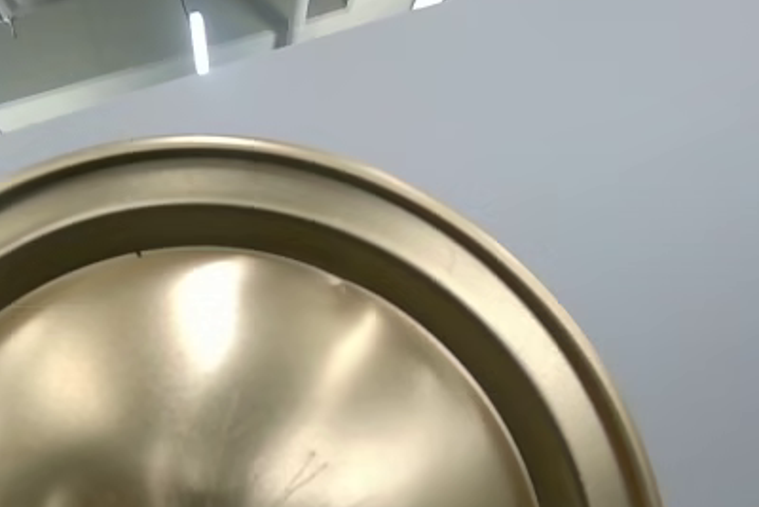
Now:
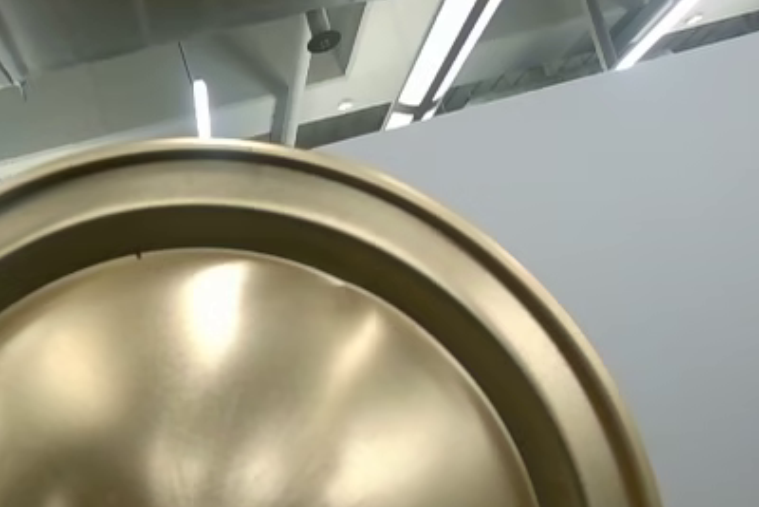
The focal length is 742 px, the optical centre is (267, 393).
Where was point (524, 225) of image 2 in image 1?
[542, 114]
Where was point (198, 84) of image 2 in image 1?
[194, 18]
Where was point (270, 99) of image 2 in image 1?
[269, 35]
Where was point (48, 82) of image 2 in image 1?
[39, 18]
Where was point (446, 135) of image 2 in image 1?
[457, 18]
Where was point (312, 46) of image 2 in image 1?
out of view
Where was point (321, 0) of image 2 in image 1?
out of view
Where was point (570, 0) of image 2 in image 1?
out of view
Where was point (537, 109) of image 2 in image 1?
out of view
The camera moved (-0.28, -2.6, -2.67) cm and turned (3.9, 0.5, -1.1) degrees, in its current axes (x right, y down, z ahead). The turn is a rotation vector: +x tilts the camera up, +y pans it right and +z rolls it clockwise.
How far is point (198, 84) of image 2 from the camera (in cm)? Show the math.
Match in image 1: (194, 18)
Lens distortion: small
With the camera's turn undone = (194, 18) rotated by (-3.9, -0.5, 1.1) degrees = (196, 78)
Disparity in y = 78 − 84 = -6 px, too small to triangulate
Estimated depth ≈ 332.3 cm
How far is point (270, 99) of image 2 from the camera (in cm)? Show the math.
Match in image 1: (269, 35)
Lens distortion: small
With the camera's turn undone = (269, 35) rotated by (-3.9, -0.5, 1.1) degrees = (269, 95)
Disparity in y = 95 − 99 = -4 px, too small to triangulate
Estimated depth ≈ 365.6 cm
